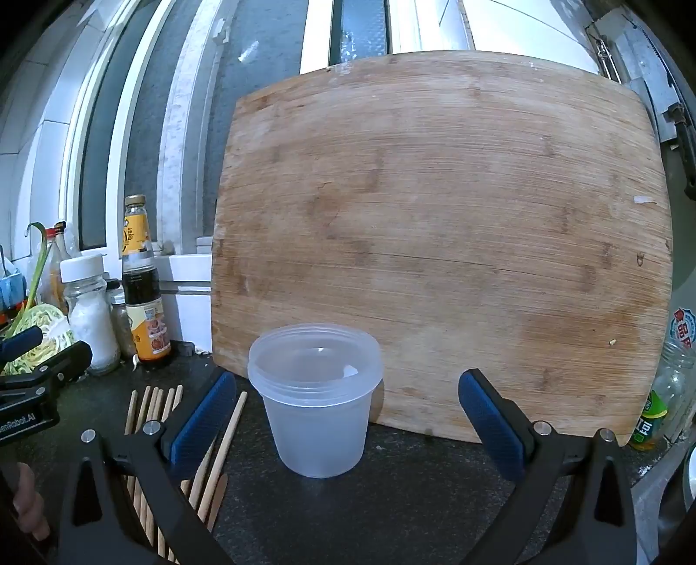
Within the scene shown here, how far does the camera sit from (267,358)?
19.0 centimetres

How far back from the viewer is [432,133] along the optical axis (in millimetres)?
193

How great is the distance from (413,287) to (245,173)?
0.23m

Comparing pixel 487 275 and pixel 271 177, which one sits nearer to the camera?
pixel 487 275

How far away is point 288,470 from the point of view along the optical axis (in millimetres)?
181

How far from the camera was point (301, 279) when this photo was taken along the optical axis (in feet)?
0.84

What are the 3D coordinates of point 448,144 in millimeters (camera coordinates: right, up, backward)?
(85, 125, -189)

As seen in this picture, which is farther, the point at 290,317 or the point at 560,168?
the point at 290,317

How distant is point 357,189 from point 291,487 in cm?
25.7

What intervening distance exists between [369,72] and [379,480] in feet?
1.25

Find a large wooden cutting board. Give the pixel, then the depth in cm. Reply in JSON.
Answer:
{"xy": [440, 235], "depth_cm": 20.0}

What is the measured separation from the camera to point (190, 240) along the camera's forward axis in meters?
0.38

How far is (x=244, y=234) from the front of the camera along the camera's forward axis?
0.29 metres

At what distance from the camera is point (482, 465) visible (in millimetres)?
173

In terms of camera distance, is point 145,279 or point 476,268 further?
point 145,279

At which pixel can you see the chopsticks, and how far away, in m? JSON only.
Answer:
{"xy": [226, 435], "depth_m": 0.207}

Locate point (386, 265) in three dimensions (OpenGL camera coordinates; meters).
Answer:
(0.032, 0.022, -0.221)

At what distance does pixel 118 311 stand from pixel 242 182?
27.0 centimetres

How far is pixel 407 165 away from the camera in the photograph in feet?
0.68

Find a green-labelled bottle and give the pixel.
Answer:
(657,404)
